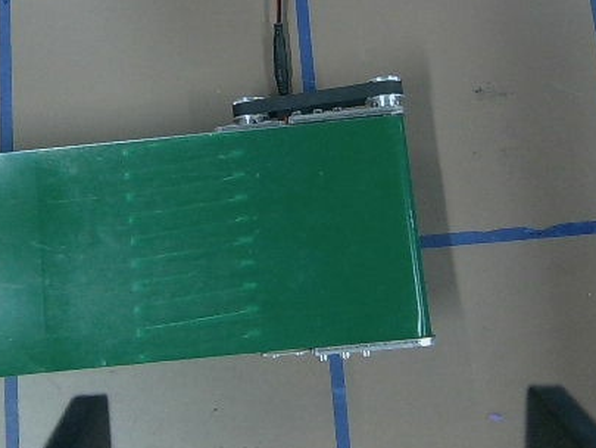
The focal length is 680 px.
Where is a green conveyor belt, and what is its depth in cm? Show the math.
Location: (250, 240)
Endpoints: (90, 146), (109, 364)
Size in pixels = √((109 − 90)² + (364 − 146)²) = 219 px
Real size ≈ 14.2 cm
Distance = focal length × real size / size in pixels = 680 × 14.2 / 219 = 44.1 cm
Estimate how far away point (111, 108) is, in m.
0.53
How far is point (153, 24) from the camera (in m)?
0.54
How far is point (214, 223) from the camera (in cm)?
44.8
